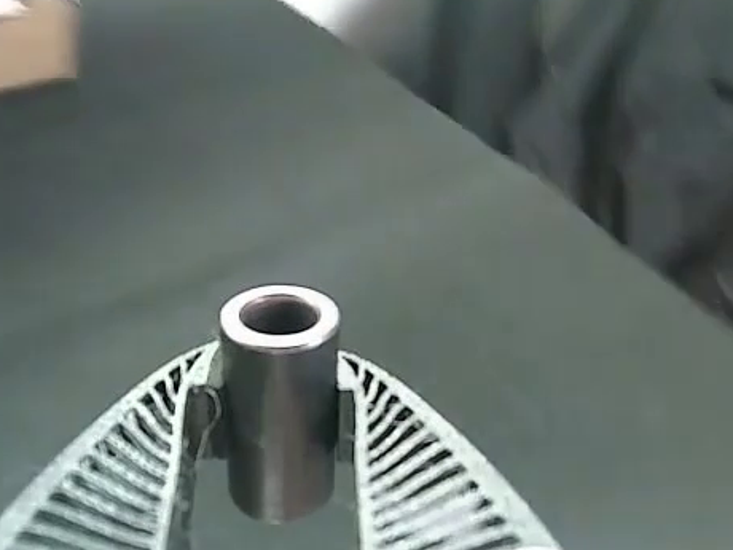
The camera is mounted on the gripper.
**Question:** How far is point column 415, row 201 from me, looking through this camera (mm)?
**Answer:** Approximately 500 millimetres.

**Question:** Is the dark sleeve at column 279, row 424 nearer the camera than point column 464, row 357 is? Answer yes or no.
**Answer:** Yes.

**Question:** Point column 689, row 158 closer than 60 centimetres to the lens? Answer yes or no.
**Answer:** No.

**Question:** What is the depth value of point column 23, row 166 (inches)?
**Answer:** Somewhere near 16.3 inches.

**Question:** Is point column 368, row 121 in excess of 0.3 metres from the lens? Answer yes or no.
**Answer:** Yes.

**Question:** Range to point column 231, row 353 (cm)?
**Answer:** Depth: 11.4 centimetres.

